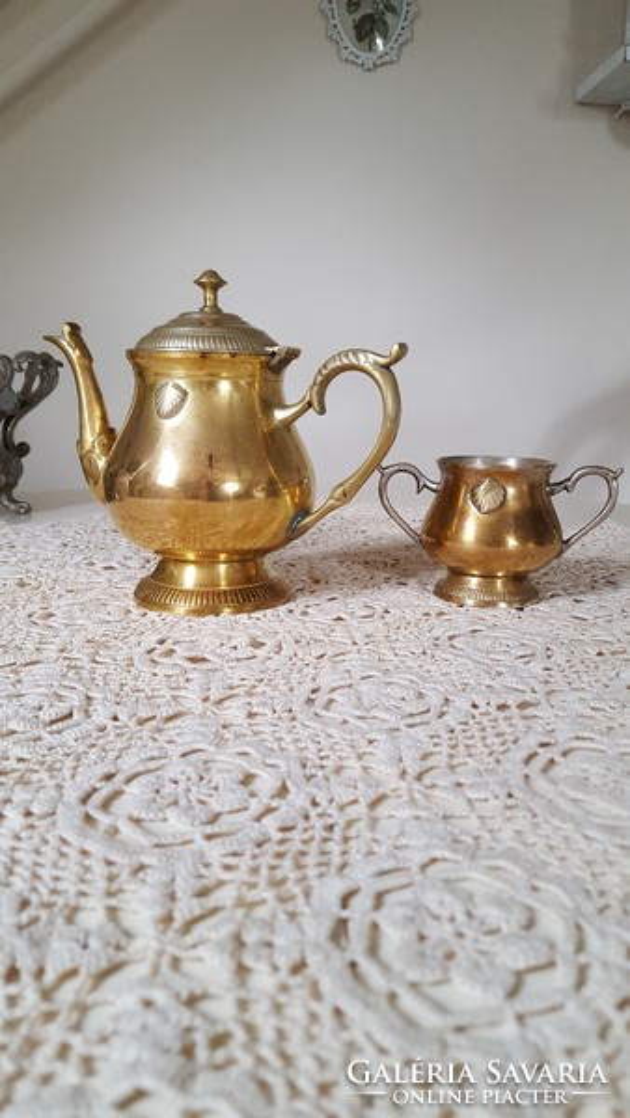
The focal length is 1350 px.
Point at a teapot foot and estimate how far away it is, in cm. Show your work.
Pixel: (211, 587)
Endpoints: (136, 587), (287, 587)
Apparent size = 287 - 136 = 151 px
Real size ~ 8.4 cm
Distance from the camera = focal length * real size / apparent size = 1350 * 8.4 / 151 = 75.1 cm
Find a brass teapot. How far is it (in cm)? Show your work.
Pixel: (215, 453)
Endpoints: (200, 613), (222, 282)
Apparent size = sqrt((222 - 200)**2 + (613 - 282)**2) = 332 px
Real size ~ 18.2 cm
Distance from the camera = focal length * real size / apparent size = 1350 * 18.2 / 332 = 74.0 cm
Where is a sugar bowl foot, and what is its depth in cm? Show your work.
Pixel: (485, 589)
Endpoints: (435, 586), (537, 593)
Apparent size = sqrt((537 - 435)**2 + (593 - 586)**2) = 102 px
Real size ~ 5.8 cm
Distance from the camera = focal length * real size / apparent size = 1350 * 5.8 / 102 = 76.8 cm
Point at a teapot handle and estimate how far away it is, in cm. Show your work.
Pixel: (319, 407)
Endpoints: (297, 537), (371, 353)
Apparent size = sqrt((371 - 297)**2 + (537 - 353)**2) = 198 px
Real size ~ 11.0 cm
Distance from the camera = focal length * real size / apparent size = 1350 * 11.0 / 198 = 75.0 cm
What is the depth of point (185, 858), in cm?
49.1
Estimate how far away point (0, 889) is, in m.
0.47
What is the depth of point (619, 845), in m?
0.50
